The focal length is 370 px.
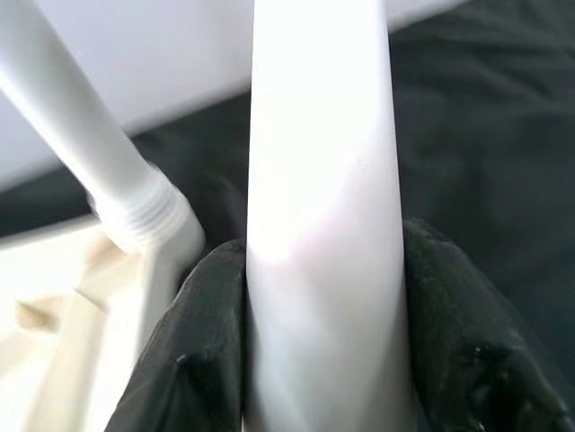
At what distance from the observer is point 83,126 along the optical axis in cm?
17.9

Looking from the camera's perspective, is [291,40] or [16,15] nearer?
[291,40]

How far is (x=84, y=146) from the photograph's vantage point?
184 millimetres

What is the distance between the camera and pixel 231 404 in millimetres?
59

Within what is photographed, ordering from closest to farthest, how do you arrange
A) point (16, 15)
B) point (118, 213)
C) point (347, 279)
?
point (347, 279), point (16, 15), point (118, 213)

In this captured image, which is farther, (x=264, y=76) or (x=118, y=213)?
(x=118, y=213)

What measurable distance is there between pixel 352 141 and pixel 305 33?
0.028 m

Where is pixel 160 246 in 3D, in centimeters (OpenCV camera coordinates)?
(-8.0, 2.2, 22.0)

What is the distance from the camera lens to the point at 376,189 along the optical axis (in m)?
0.071

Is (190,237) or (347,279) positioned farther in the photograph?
(190,237)

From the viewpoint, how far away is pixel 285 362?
0.063 meters

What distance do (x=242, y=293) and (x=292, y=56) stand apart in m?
0.052

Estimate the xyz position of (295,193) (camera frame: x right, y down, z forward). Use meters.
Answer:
(0.001, -0.003, 0.070)

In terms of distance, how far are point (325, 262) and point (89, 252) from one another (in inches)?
8.34

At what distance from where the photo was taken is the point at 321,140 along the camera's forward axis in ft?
0.237

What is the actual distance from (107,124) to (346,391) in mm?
185

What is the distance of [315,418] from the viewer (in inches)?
2.45

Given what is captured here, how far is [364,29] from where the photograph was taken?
8.2 centimetres

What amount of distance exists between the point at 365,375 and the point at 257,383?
0.064 ft

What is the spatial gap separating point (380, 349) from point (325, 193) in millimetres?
30

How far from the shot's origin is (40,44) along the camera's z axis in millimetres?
156

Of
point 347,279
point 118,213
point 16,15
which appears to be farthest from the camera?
point 118,213

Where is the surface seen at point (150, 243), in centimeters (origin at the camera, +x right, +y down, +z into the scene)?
(-8.5, 2.0, 21.8)
